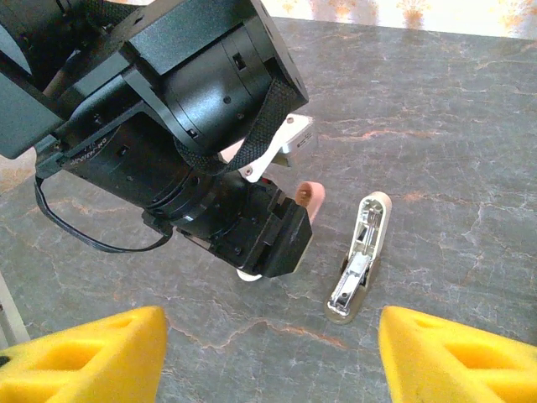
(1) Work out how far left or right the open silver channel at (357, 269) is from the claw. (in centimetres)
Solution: right: 7.2
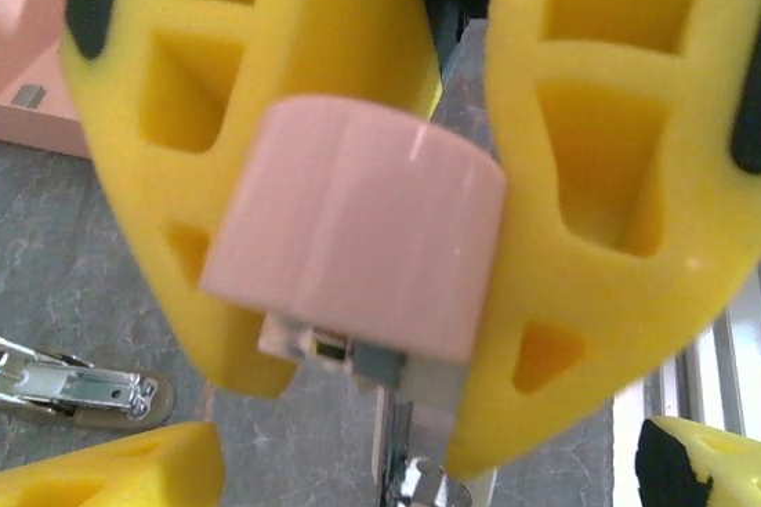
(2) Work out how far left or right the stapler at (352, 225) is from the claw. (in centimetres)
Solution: left: 0.5
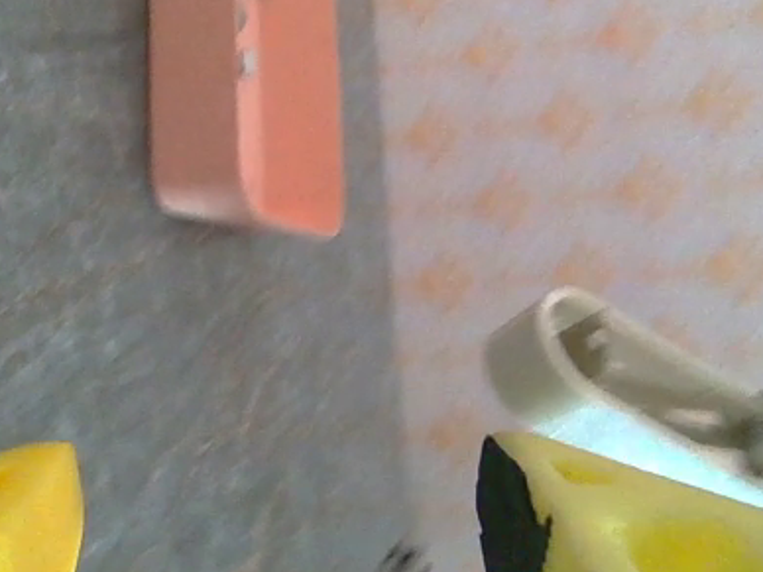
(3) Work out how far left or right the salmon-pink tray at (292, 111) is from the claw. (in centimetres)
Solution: right: 0.5
